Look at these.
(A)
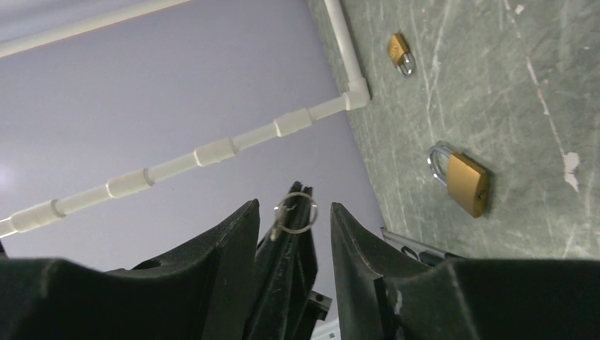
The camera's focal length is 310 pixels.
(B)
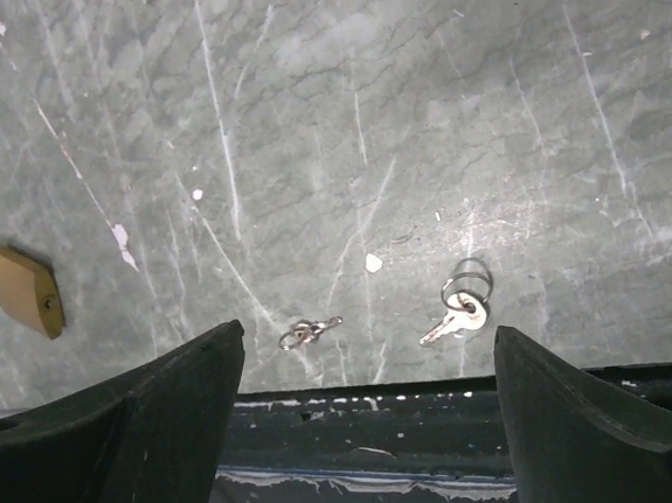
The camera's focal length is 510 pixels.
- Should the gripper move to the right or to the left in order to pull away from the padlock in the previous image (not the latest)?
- Left.
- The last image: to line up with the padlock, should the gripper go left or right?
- Left.
